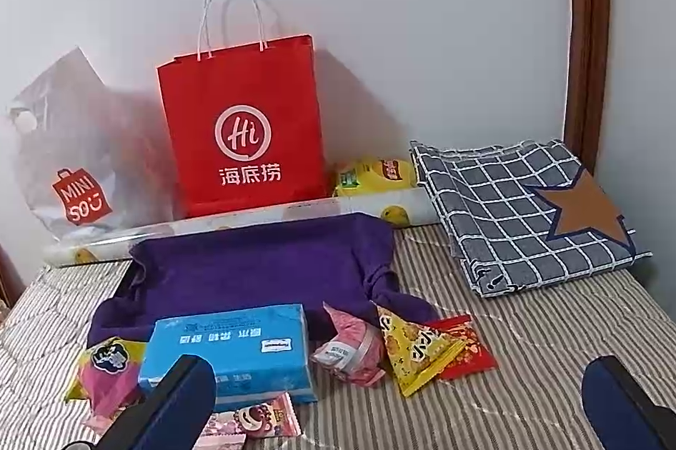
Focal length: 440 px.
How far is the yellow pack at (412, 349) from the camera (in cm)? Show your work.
Physical size ~ 6.0 cm
Edges: (398, 385), (422, 325)
Size in pixels = sqrt((422 - 398)**2 + (385 - 325)**2) = 65 px
Distance from the camera = focal length * physical size / size in pixels = 440 * 6.0 / 65 = 40.6 cm
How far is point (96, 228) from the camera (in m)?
0.577
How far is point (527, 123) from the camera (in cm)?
78.1
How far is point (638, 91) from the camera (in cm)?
60.2
